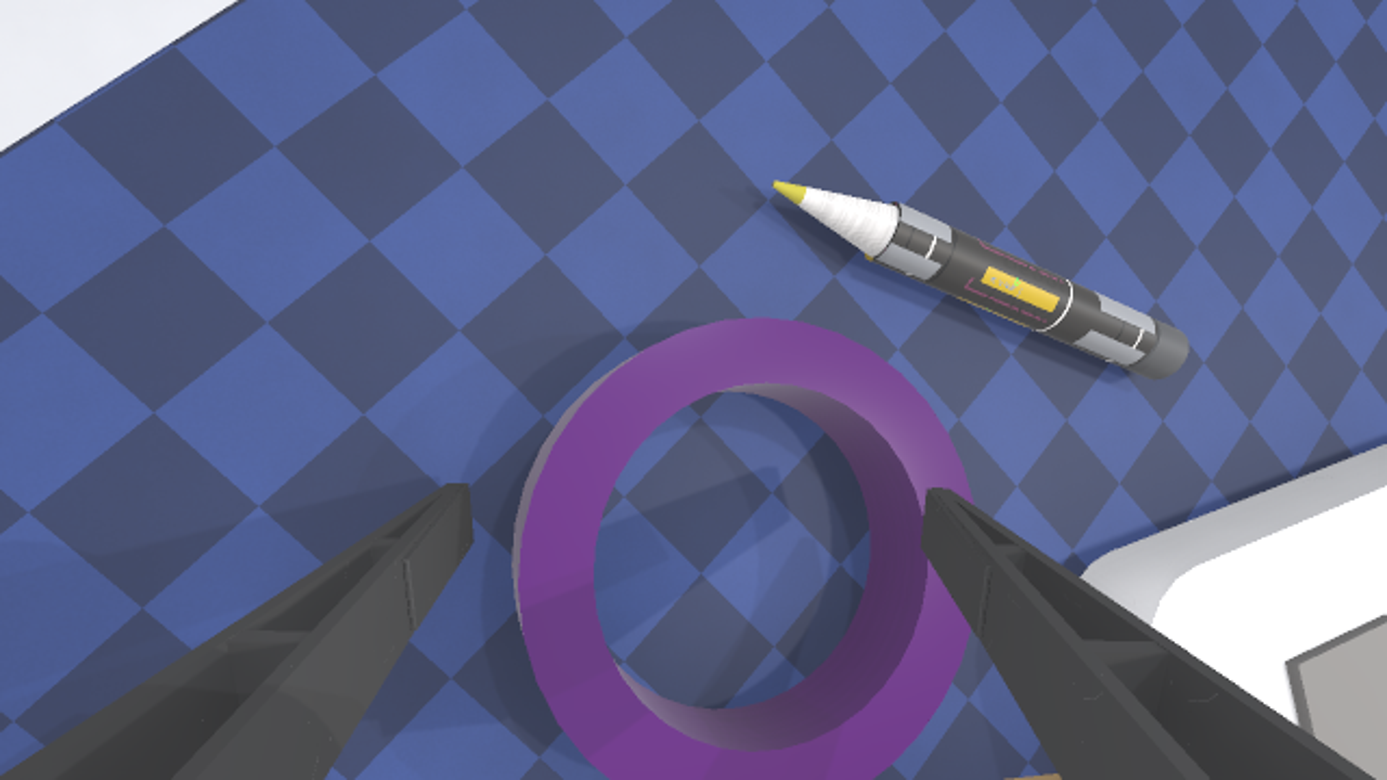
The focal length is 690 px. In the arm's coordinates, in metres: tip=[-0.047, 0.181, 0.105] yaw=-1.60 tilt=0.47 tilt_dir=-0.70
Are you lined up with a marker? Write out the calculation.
Marker: at (997, 280)
Where the gripper would land: (667, 506)
Offset right in the image ≈ 0.084 m
Offset up in the image ≈ 0.058 m
Image right, in the arm's axes = (cos(yaw), sin(yaw)) = (cos(-1.60), sin(-1.60)) = (-0.029, -1.000)
Image up, in the arm's axes = (-sin(yaw), cos(yaw)) = (1.000, -0.029)
Move = offset right × image right + offset up × image up = 0.084 × (-0.029, -1.000) + 0.058 × (1.000, -0.029) = (0.056, -0.086) m
Target = tip + move = (-0.047, 0.181) + (0.056, -0.086) = (0.009, 0.095) m
Distance to move = √(0.056² + (-0.086)²) = 0.103 m
Lined up (within 0.02 m)? 0.103 ≥ 0.02, so no
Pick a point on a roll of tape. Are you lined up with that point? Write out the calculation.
Roll of tape: at (887, 625)
Where the gripper would land: (667, 506)
Offset right in the image ≈ 0.051 m
Offset up in the image ≈ -0.028 m
Image right, in the arm's axes = (cos(yaw), sin(yaw)) = (cos(-1.60), sin(-1.60)) = (-0.029, -1.000)
Image up, in the arm's axes = (-sin(yaw), cos(yaw)) = (1.000, -0.029)
Move = offset right × image right + offset up × image up = 0.051 × (-0.029, -1.000) + (-0.028) × (1.000, -0.029) = (-0.029, -0.050) m
Target = tip + move = (-0.047, 0.181) + (-0.029, -0.050) = (-0.076, 0.131) m
Distance to move = √((-0.029)² + (-0.050)²) = 0.058 m
Lined up (within 0.02 m)? 0.058 ≥ 0.02, so no
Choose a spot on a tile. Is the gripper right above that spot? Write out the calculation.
Tile: at (1346, 694)
Where the gripper would land: (667, 506)
Offset right in the image ≈ 0.221 m
Offset up in the image ≈ -0.061 m
Image right, in the arm's axes = (cos(yaw), sin(yaw)) = (cos(-1.60), sin(-1.60)) = (-0.029, -1.000)
Image up, in the arm's axes = (-sin(yaw), cos(yaw)) = (1.000, -0.029)
Move = offset right × image right + offset up × image up = 0.221 × (-0.029, -1.000) + (-0.061) × (1.000, -0.029) = (-0.067, -0.219) m
Target = tip + move = (-0.047, 0.181) + (-0.067, -0.219) = (-0.114, -0.038) m
Distance to move = √((-0.067)² + (-0.219)²) = 0.229 m
Lined up (within 0.02 m)? 0.229 ≥ 0.02, so no
